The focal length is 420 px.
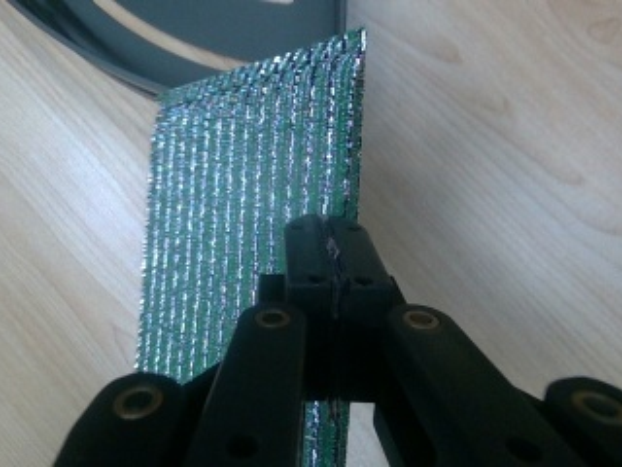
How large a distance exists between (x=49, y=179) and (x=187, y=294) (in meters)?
0.120

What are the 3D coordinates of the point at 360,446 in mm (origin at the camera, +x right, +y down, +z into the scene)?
(25, 108, 216)

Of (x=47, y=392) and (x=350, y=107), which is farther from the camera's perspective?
(x=47, y=392)

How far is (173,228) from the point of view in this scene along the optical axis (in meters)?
0.166

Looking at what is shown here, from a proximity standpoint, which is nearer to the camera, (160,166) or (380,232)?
(160,166)

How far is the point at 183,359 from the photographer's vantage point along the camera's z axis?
0.523 ft

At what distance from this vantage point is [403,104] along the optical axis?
0.704 ft

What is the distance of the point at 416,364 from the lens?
0.206 ft

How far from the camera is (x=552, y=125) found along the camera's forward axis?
0.703 ft

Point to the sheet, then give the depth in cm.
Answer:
(257, 205), 14.1 cm

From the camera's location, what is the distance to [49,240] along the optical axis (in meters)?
0.216

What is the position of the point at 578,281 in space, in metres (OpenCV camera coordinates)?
(0.129, 0.023, 0.215)

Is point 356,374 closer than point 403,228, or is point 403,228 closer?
point 356,374

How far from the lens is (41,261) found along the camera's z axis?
0.217m

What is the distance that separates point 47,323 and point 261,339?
0.203m

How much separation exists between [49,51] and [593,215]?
292 mm

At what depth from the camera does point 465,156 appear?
21.4cm
